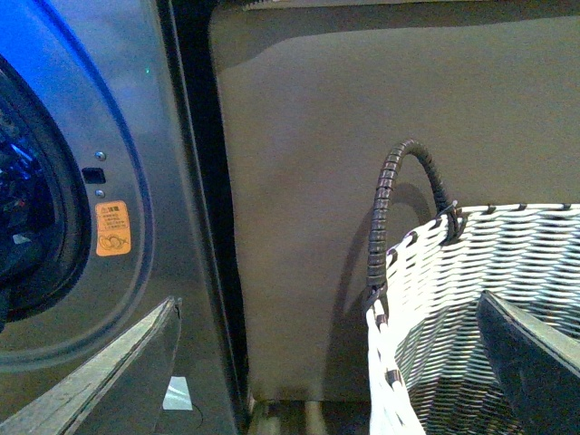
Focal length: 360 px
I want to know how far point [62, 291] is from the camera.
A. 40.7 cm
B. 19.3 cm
A

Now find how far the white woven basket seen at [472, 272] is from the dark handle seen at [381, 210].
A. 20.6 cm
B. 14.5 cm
A

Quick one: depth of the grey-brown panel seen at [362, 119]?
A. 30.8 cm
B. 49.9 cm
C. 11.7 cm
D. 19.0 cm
A

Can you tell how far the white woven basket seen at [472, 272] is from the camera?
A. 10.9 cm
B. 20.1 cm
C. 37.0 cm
C

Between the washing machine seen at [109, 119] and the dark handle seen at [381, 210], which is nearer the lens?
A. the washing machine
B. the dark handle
B

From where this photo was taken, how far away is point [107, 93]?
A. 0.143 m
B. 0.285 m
B

